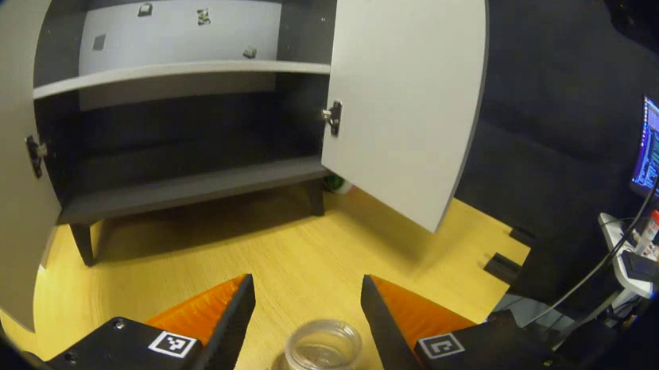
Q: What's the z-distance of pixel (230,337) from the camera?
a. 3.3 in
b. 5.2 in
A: a
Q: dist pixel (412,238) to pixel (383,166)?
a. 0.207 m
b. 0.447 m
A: a
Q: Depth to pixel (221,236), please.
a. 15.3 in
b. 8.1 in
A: a
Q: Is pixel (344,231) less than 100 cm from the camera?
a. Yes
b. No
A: a
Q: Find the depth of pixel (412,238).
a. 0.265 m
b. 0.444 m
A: b
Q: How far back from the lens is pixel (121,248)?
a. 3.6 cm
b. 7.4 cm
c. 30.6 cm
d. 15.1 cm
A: c
